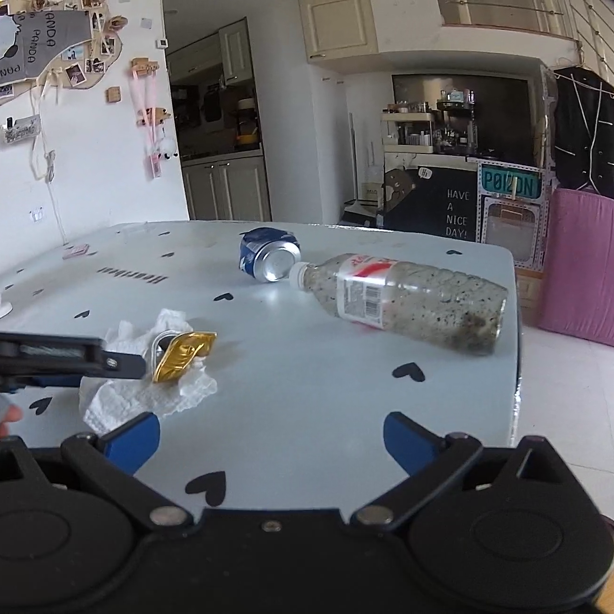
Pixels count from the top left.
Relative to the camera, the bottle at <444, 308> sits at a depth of 26.6 centimetres.
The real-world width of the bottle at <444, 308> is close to 6.4 centimetres.
